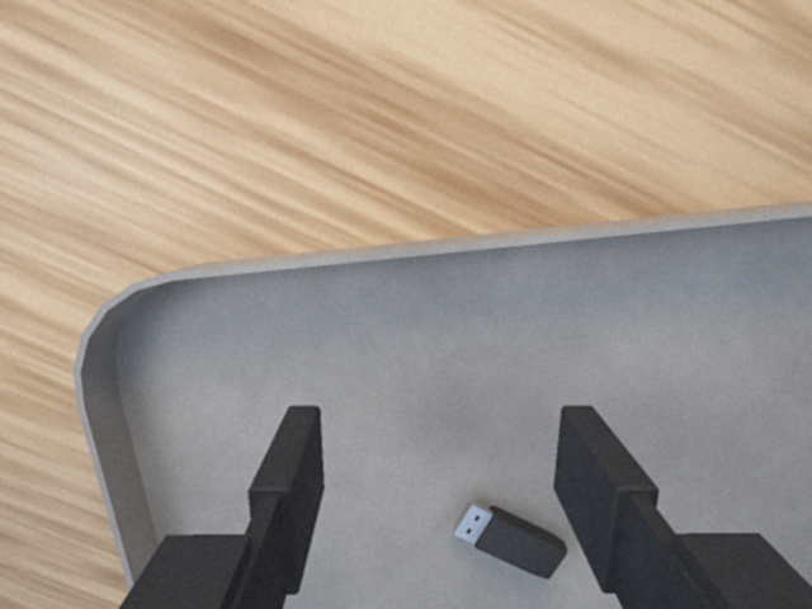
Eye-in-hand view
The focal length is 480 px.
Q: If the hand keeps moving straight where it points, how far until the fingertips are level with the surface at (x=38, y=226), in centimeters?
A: About 5.2 cm.
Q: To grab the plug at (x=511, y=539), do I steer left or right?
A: Right.
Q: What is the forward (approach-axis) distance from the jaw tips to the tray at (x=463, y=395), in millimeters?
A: About 42 mm.
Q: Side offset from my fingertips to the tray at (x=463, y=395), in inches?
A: Right by 0.5 in.
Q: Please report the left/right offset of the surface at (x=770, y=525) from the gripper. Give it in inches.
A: Right by 5.1 in.
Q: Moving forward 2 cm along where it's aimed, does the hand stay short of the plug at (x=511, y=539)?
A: Yep.
